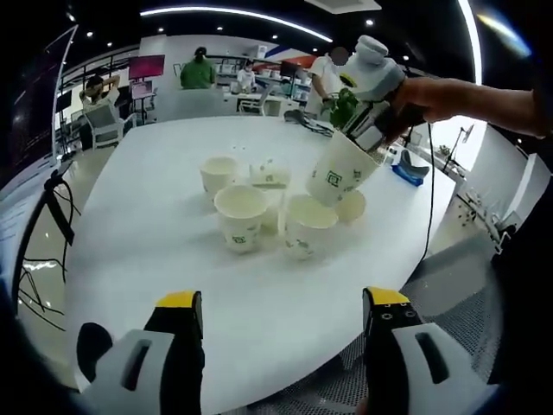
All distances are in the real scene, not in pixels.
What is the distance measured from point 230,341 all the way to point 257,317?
4.7 cm

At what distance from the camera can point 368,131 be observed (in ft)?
0.616

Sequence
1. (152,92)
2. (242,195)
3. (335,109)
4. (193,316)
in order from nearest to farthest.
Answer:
(193,316)
(242,195)
(335,109)
(152,92)

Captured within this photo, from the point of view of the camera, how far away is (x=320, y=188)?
0.229 meters

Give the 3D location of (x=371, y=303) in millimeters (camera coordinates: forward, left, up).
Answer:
(81, -50, -52)

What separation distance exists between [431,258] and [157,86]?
4770 mm

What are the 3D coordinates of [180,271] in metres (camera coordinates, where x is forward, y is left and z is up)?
(0.220, 0.144, -0.090)

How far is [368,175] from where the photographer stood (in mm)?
200

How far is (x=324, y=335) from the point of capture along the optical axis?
18.6 centimetres

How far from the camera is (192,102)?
2.841 ft

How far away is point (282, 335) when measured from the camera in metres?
0.181

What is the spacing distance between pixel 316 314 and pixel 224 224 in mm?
171

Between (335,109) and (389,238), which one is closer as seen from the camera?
(389,238)

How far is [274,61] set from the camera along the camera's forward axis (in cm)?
414.8

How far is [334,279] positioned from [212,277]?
0.180 m

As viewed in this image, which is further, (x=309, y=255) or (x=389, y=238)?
(x=389, y=238)

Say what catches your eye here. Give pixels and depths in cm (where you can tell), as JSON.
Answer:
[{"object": "tilted cup", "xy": [341, 174], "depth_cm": 20.3}, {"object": "toppled cup", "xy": [270, 175], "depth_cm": 40.3}, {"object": "black stand", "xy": [43, 200]}, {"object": "round white table", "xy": [155, 259], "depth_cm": 22.1}]

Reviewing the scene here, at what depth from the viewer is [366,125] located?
0.189 meters
